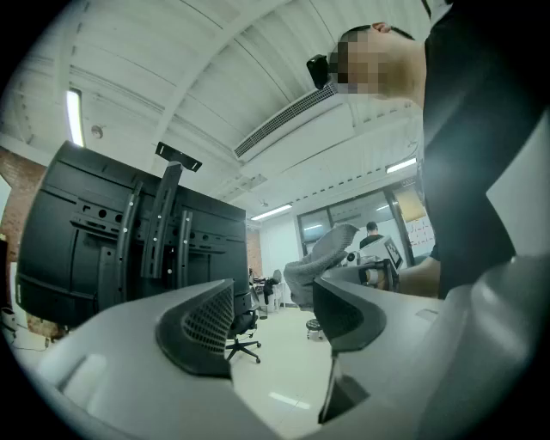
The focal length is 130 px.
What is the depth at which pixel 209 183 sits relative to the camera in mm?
2492

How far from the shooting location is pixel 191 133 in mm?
1394

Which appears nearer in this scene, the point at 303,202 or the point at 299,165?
the point at 299,165

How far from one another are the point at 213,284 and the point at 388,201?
3965mm

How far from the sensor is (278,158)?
1702mm

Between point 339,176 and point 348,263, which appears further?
point 339,176

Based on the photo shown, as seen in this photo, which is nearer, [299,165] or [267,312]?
[299,165]

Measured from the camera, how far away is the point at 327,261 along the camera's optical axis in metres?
0.14

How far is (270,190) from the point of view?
3.07 meters

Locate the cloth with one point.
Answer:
(320, 257)

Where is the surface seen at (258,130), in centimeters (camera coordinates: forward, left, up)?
(133.3, 18.8, 100.4)

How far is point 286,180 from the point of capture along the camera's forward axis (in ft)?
9.12

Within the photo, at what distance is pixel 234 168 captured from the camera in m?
2.21

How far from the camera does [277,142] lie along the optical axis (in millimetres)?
1461

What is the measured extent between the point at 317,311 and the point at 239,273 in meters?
0.78

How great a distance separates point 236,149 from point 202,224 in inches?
50.60

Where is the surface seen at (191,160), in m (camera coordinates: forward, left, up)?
(0.606, 0.454, 0.310)

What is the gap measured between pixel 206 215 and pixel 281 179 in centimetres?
219.2
